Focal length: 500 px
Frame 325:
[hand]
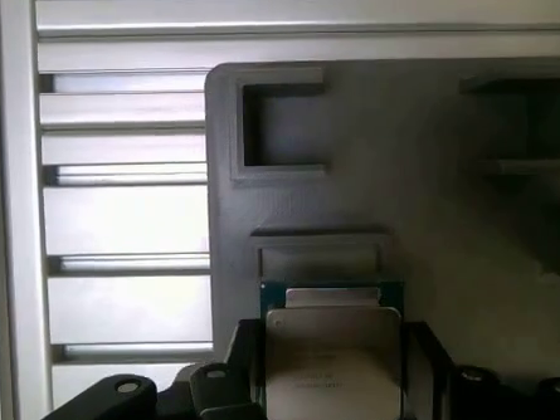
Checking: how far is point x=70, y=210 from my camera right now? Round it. Point x=70, y=210 is at a depth of 8 inches.
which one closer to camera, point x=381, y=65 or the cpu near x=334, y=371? In the depth comparison of point x=381, y=65 and the cpu near x=334, y=371, the closer one is the cpu near x=334, y=371.
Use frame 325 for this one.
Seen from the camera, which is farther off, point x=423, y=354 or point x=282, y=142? In terms of distance to the camera, between point x=423, y=354 and point x=282, y=142 the larger belongs to point x=282, y=142.
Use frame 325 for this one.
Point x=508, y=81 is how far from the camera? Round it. The distance from the camera to point x=508, y=81 is 7 inches.
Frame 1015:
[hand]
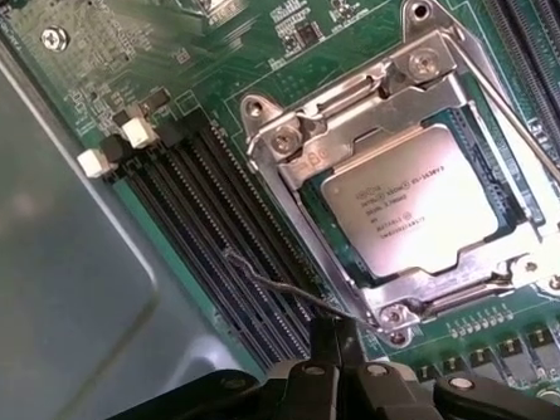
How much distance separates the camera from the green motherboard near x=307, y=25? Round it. Relative to the camera, the green motherboard near x=307, y=25 sits at a depth of 5 inches.
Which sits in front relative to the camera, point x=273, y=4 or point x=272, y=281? Of point x=273, y=4 and point x=272, y=281, nearest the camera position is point x=273, y=4.
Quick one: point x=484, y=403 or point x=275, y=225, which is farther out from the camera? Between point x=275, y=225 and point x=484, y=403, the one lying at greater depth is point x=275, y=225.
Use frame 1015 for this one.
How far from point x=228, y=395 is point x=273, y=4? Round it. As the crow flies, point x=273, y=4 to point x=228, y=395 is 4 inches.
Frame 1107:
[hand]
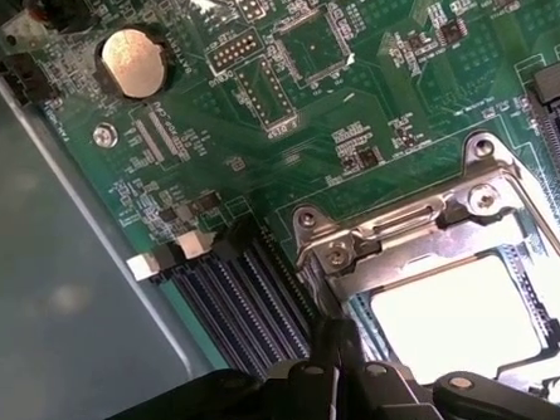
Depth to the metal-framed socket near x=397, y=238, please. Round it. The metal-framed socket near x=397, y=238 is at a depth of 6 inches.
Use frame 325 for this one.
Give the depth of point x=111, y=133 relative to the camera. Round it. Seen from the camera, point x=111, y=133 lies at a depth of 8 inches.
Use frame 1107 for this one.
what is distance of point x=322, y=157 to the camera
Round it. Along the camera's viewing axis, point x=322, y=157 is 6 inches out.
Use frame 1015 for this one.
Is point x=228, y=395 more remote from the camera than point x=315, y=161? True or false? False
